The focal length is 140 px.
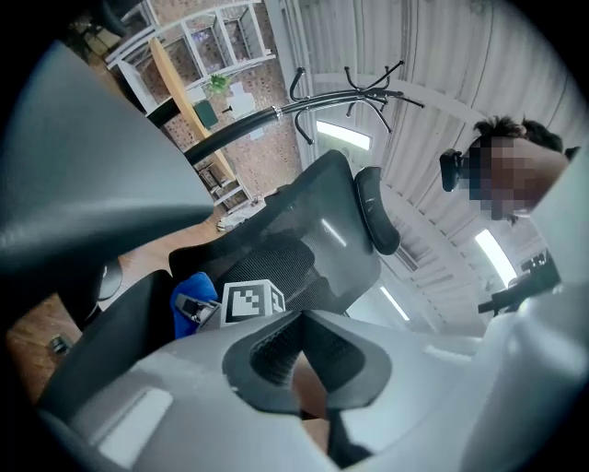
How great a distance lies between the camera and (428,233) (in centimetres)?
164.6

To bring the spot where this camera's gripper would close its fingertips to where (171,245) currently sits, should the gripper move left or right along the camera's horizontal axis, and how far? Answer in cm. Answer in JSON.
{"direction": "left", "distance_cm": 99.5}

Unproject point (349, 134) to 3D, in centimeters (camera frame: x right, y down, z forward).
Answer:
(67.6, -139.7, 153.4)

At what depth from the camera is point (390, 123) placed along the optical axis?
136.3 cm

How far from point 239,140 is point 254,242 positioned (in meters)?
2.885

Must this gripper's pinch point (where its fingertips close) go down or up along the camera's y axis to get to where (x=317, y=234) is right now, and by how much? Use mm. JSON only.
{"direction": "up", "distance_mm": 64}

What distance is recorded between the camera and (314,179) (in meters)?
0.324

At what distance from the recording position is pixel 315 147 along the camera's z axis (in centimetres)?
258.0

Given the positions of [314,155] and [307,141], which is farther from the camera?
[314,155]

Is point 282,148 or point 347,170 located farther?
point 282,148

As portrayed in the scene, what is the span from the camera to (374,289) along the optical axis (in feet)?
11.704

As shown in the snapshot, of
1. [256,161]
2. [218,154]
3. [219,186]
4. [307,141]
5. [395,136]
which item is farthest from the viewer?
[256,161]

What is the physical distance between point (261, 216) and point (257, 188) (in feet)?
10.454

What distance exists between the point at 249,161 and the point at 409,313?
5.240 meters

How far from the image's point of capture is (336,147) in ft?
7.606

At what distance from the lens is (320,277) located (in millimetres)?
367

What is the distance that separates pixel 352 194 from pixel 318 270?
253 mm

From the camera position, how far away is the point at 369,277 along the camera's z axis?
48.6 cm

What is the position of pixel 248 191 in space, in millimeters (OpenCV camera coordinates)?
(-1117, -1056, 2887)

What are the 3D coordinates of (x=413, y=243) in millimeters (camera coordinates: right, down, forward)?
(2173, 93, 2184)

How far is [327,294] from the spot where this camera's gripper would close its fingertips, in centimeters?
30.7

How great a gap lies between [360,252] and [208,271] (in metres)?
0.438

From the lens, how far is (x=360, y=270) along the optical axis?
45.5 cm

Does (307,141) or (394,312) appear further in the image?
(394,312)

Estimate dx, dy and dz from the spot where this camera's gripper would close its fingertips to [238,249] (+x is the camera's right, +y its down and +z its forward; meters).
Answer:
(-0.119, -0.034, 0.136)

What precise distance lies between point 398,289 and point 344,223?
3699mm

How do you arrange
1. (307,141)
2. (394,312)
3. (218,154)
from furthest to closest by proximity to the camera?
(394,312), (218,154), (307,141)
